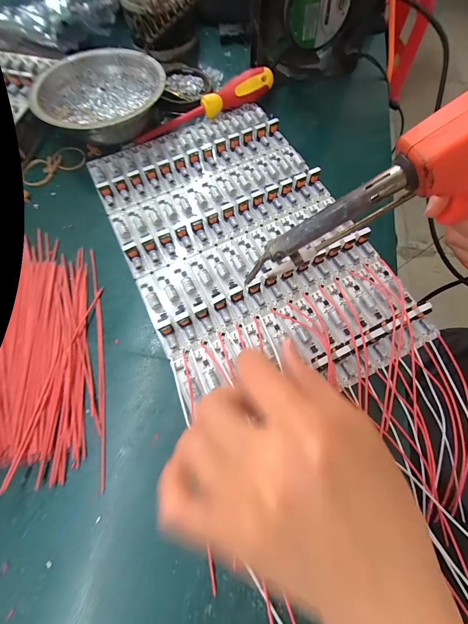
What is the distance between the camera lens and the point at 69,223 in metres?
0.253

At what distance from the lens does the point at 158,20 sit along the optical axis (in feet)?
0.983

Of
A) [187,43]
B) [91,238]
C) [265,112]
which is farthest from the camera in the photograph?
[187,43]

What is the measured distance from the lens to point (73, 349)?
0.668ft

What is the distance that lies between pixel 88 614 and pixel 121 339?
0.158 m

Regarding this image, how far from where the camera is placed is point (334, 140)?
28.9 centimetres

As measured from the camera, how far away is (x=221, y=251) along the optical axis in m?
0.237

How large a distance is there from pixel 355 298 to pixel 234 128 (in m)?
0.225

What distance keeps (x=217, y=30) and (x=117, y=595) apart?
1.920 ft

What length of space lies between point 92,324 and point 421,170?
23.2cm

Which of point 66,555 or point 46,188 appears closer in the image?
point 66,555

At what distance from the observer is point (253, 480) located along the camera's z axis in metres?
0.103

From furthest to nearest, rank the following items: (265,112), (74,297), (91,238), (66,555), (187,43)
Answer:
(187,43), (265,112), (91,238), (74,297), (66,555)

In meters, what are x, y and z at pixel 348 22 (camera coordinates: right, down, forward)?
(0.121, -0.306, 0.289)

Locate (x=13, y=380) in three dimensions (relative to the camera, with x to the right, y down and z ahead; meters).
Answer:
(-0.151, 0.047, 0.187)

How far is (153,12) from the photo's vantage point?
0.294m

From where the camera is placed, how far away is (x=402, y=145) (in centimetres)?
13.5

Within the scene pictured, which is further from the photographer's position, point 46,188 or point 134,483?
point 46,188

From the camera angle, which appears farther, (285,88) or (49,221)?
(285,88)

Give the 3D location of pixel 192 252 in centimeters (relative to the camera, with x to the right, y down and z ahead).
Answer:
(-3.6, -5.2, 23.8)

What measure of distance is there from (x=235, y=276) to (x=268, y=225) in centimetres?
6.0

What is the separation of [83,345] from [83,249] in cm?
8.9

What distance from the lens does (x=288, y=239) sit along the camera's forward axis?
0.160m
